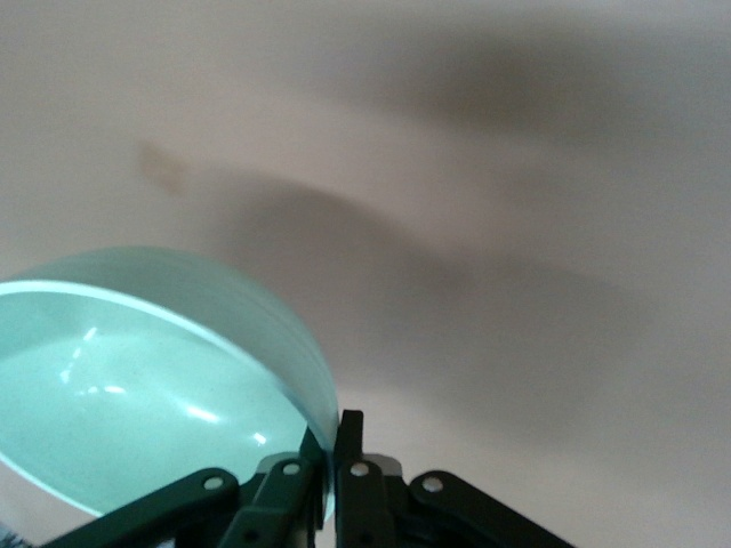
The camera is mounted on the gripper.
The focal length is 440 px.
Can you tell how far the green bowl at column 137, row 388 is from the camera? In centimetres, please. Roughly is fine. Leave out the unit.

18

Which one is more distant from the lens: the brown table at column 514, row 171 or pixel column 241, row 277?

brown table at column 514, row 171

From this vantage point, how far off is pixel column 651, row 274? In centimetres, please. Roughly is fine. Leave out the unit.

20

